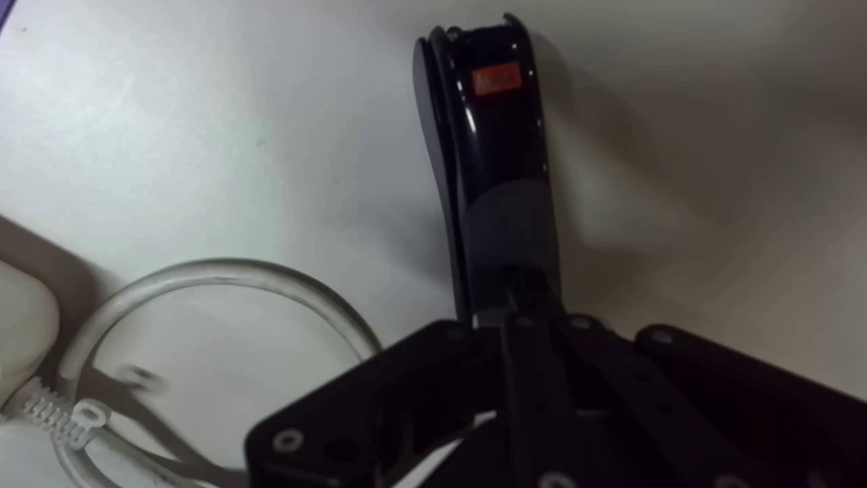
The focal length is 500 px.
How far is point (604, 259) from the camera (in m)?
0.226
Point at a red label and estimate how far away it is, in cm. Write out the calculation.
Position in the image: (498, 80)
Edges: (473, 83), (521, 74)
Apparent span = sqrt((521 - 473)**2 + (83 - 74)**2) = 49 px
True span ~ 1.6 cm
Depth = focal length * true span / apparent span = 500 * 1.6 / 49 = 16.3 cm
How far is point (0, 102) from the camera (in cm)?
16.7
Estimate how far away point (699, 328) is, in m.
0.248
